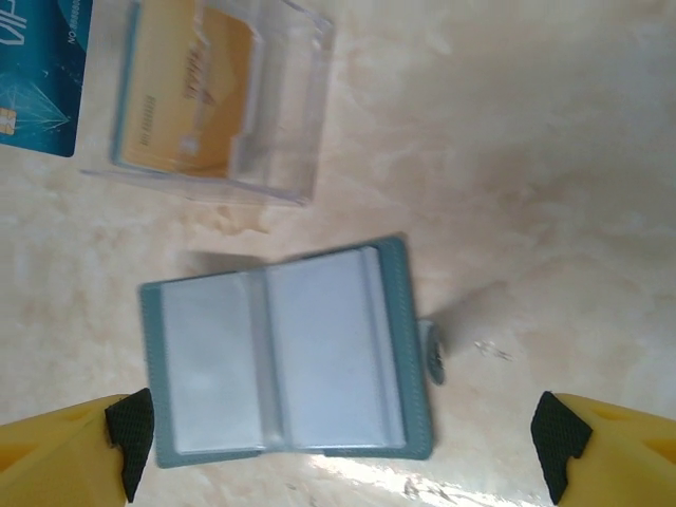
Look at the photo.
Prompt: Which vertical edge of the picture, left or right, is nearest to the orange-tan credit card at (190, 100)?
Response: left

Prompt: If the camera image were mistakenly flipped horizontally, would the orange-tan credit card at (190, 100) appear to the left or right of the gripper?
Response: right

